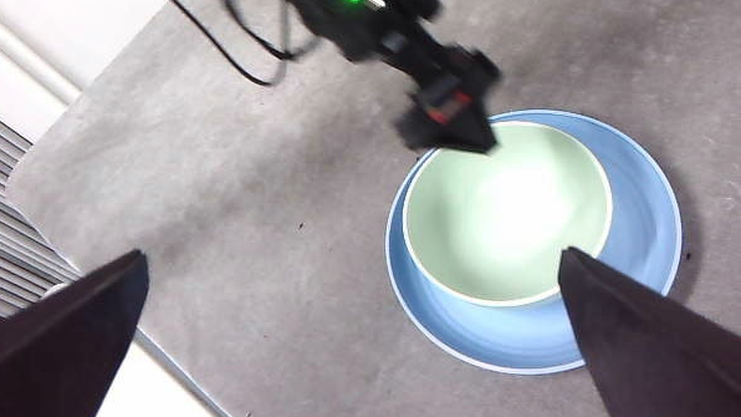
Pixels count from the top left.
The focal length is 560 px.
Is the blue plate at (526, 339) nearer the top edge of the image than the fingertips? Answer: No.
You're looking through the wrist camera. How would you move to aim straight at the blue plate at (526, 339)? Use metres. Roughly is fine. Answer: Slide 0.11 m right and 0.19 m down.
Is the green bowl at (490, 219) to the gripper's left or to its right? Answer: Pretty sure it's right.
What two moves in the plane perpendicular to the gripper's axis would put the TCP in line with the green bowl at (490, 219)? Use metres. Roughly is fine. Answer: Move 0.10 m right and 0.15 m down.
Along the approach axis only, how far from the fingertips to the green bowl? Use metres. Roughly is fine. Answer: 0.27 m in the pointing direction.
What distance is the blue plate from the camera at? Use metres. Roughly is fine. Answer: Its depth is about 0.37 m.
